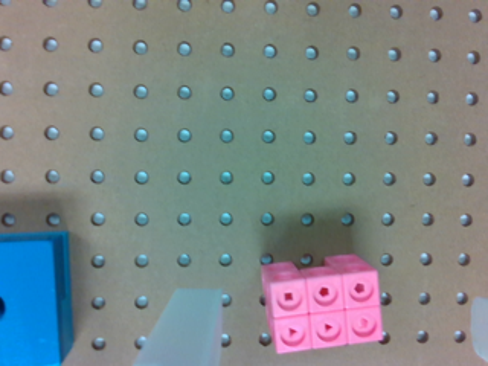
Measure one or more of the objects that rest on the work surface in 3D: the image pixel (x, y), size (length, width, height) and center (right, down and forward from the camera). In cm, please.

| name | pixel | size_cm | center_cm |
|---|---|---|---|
| pink toy block | [359, 278] | [2.1, 1.9, 3.7] | [5.7, 5.2, 25.7] |

